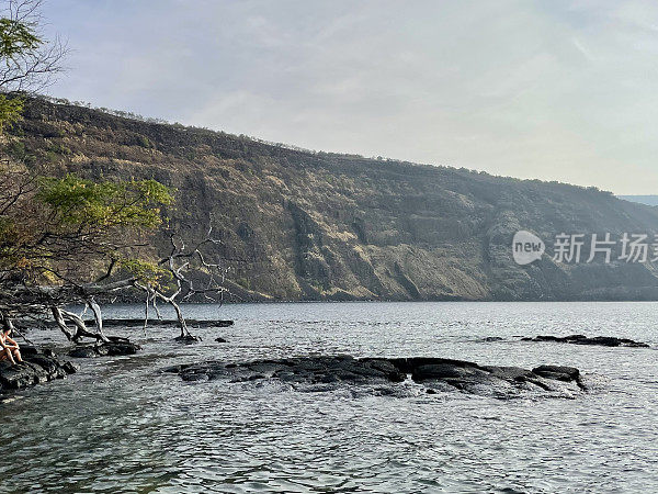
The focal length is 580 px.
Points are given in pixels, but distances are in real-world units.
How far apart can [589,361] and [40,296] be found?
3021 cm

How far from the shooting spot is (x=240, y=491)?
10656mm

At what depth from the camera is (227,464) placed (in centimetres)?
1248

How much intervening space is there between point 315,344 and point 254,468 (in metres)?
32.7

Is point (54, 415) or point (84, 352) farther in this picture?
point (84, 352)

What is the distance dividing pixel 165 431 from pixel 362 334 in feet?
136

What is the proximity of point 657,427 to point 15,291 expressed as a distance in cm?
2497

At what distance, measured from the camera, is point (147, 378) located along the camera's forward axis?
25.2 m

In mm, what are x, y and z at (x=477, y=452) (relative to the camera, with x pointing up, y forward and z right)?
(-4884, 13928, 3525)

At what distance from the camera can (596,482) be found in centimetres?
1174

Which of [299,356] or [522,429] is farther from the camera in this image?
[299,356]

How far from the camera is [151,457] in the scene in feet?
42.5

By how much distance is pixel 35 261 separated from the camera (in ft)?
89.4

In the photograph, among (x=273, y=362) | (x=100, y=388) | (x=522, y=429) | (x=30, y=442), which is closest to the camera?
(x=30, y=442)

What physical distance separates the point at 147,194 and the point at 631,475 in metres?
26.7

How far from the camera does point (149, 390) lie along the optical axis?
22.1m

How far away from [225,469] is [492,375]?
16.0 meters

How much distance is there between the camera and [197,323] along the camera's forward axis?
62592mm

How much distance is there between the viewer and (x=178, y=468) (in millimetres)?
12108

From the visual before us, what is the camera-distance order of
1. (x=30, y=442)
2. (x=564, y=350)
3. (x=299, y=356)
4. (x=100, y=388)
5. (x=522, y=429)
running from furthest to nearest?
(x=564, y=350)
(x=299, y=356)
(x=100, y=388)
(x=522, y=429)
(x=30, y=442)

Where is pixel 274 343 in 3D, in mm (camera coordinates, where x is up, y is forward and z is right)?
(-7421, 45015, -4210)

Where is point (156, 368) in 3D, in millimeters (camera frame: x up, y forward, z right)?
(-5988, 28640, -8540)

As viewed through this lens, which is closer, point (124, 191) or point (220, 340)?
point (124, 191)
